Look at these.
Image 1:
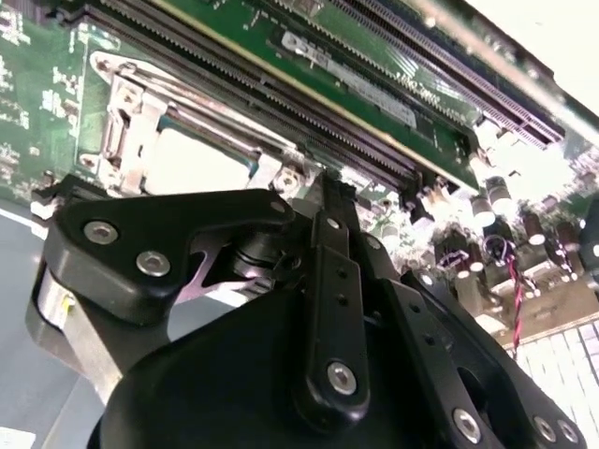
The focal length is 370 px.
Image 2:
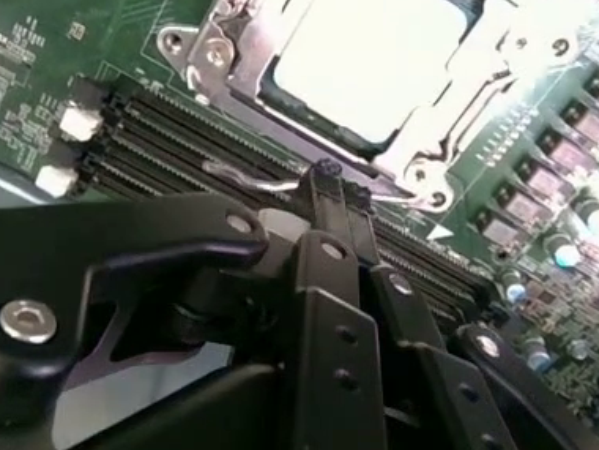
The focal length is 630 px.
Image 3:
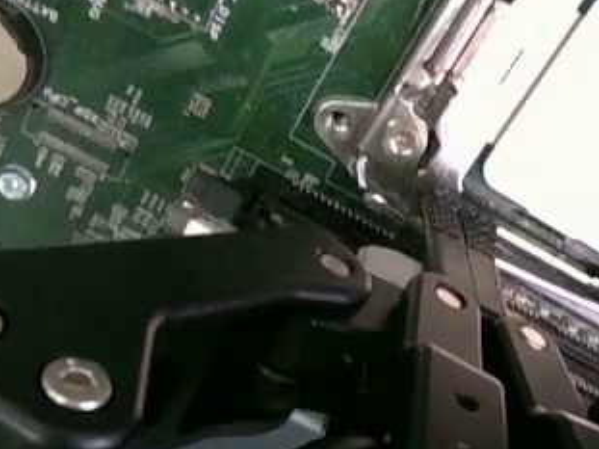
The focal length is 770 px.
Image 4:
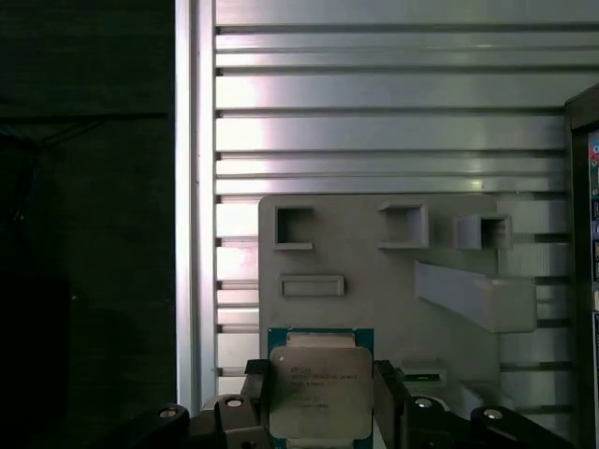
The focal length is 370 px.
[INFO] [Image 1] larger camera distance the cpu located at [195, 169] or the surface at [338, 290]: cpu located at [195, 169]
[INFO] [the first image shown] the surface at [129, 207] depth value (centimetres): 8.4
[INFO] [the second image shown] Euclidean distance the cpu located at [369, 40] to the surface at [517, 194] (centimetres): 6.7
